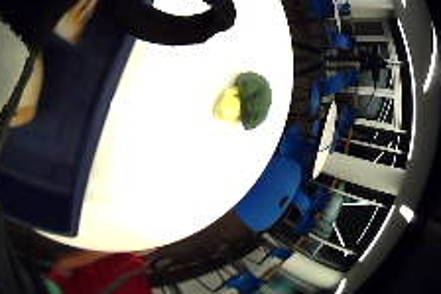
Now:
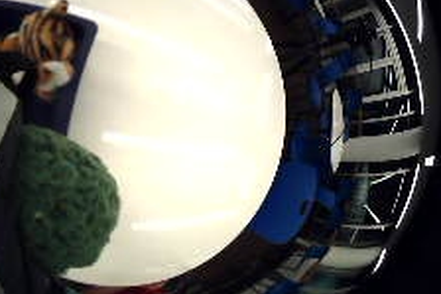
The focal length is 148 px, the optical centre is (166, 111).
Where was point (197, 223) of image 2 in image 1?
[197, 193]
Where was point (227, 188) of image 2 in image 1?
[228, 164]
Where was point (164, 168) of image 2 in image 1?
[181, 135]
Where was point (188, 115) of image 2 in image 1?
[212, 89]
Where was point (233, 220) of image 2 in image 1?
[225, 195]
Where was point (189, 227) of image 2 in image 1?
[189, 195]
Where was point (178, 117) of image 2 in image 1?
[203, 89]
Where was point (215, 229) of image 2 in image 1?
[209, 202]
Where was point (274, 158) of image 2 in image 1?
[270, 148]
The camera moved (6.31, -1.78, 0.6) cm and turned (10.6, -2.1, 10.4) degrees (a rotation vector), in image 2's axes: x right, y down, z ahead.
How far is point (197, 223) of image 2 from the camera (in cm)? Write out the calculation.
In image 1: (197, 193)
Lens distortion: too large to triangulate
Estimated depth ≈ 32.0 cm
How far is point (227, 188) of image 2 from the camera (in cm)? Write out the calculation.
In image 1: (228, 164)
Lens distortion: too large to triangulate
Estimated depth ≈ 36.0 cm
